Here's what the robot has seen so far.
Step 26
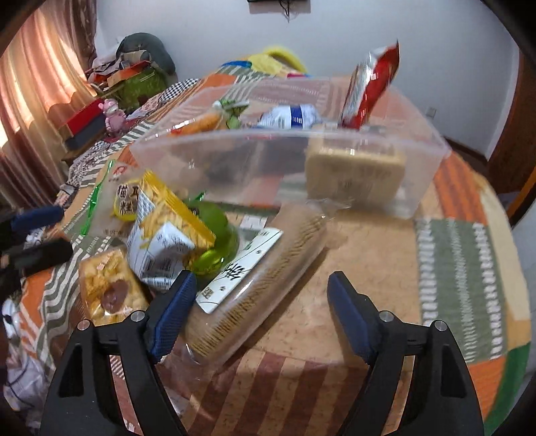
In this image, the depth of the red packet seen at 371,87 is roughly 12 cm.
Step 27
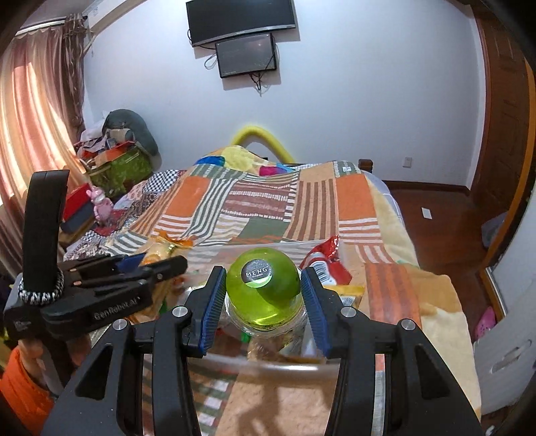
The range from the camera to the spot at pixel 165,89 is 124 cm.
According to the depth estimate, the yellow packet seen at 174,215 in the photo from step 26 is 10 cm from the camera.
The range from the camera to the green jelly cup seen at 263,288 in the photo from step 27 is 10 cm.
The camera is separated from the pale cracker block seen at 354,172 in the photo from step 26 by 12 cm.
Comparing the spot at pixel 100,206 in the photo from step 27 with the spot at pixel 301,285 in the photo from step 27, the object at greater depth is the spot at pixel 100,206 in the photo from step 27.
